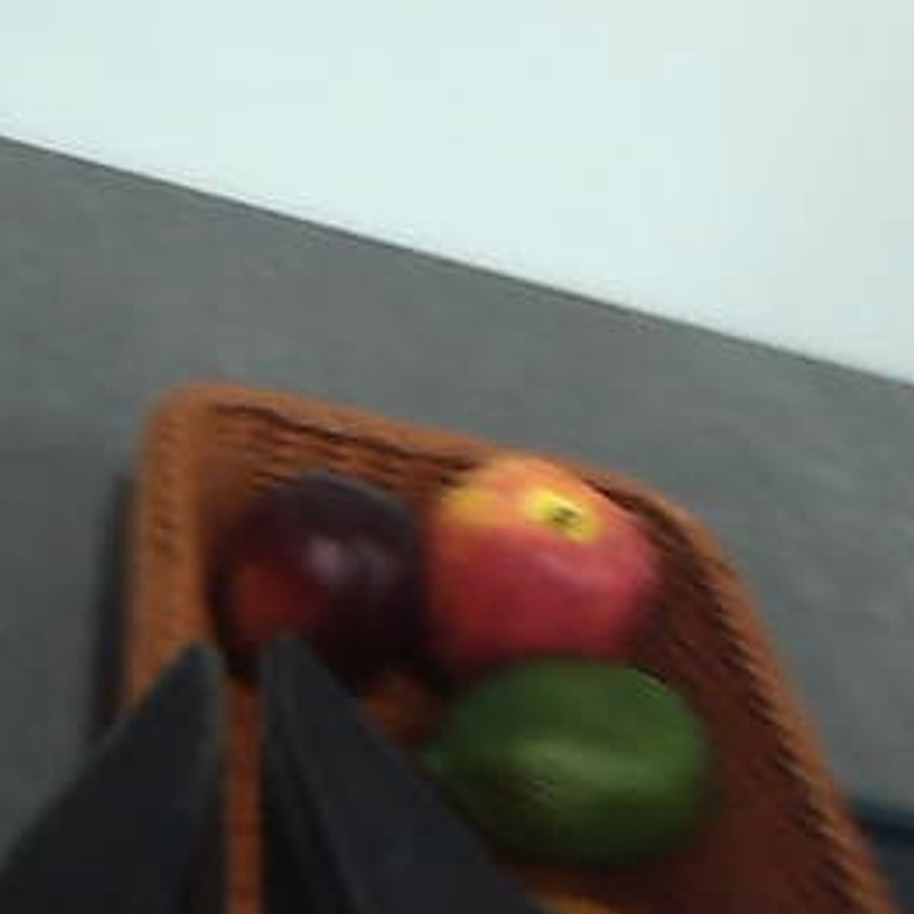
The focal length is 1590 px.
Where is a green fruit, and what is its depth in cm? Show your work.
Pixel: (572, 761)
Edges: (565, 660), (565, 863)
Size in pixels = 863 - 660 = 203 px
Actual size ≈ 5.3 cm
Depth = focal length · actual size / size in pixels = 1590 · 5.3 / 203 = 41.5 cm
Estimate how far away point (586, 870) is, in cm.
44.0
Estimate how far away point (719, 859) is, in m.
0.434
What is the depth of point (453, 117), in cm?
79.5
